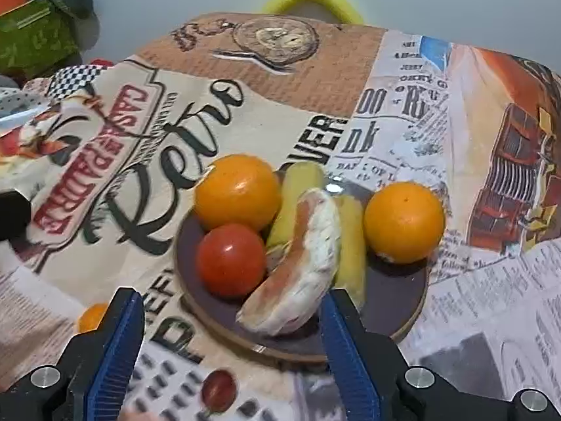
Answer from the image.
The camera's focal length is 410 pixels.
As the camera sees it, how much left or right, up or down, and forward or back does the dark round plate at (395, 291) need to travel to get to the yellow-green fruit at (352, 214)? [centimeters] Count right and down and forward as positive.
(-2.8, -5.6, 2.7)
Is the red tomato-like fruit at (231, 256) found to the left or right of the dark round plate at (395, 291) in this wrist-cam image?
left
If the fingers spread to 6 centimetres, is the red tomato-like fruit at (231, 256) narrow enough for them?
yes
